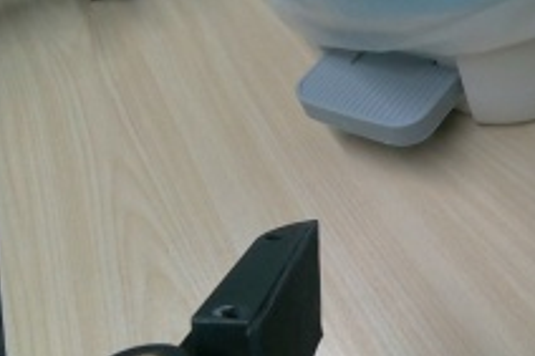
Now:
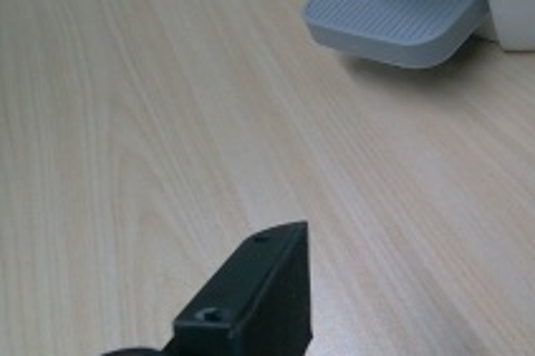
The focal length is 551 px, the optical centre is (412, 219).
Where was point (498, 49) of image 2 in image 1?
[472, 121]
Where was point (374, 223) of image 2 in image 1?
[366, 285]
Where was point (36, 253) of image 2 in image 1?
[47, 312]
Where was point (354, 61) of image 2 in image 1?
[344, 134]
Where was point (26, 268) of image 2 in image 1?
[38, 327]
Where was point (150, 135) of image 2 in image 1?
[152, 197]
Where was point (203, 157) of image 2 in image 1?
[204, 220]
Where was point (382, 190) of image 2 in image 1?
[371, 254]
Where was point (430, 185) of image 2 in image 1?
[414, 249]
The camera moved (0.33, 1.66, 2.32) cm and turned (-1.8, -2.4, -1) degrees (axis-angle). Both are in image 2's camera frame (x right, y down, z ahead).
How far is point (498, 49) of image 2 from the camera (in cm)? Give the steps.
Same point in image 1: (472, 121)
Lens distortion: small
Without the rotation = (472, 121) rotated by (1.8, 2.4, 1) degrees = (498, 104)
Parallax in y = 104 - 49 = 55 px
Pixels from centre = 104 - 219 = -115 px
Depth = (focal length * move down - pixels from centre * move ahead) / parallax = (551 * 1.66 - (-115) * 2.32) / 55 = (914.66 - (-266.8)) / 55 = 1181.46 / 55 = 21.5 cm
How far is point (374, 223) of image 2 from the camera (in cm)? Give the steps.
Same point in image 1: (366, 285)
Lens distortion: small
Without the rotation = (366, 285) rotated by (1.8, 2.4, 1) degrees = (388, 267)
Parallax in y = 267 - 223 = 44 px
Pixels from centre = 267 - 219 = 48 px
Depth = (focal length * move down - pixels from centre * move ahead) / parallax = (551 * 1.66 - 48 * 2.32) / 44 = (914.66 - 111.36) / 44 = 803.3 / 44 = 18.3 cm
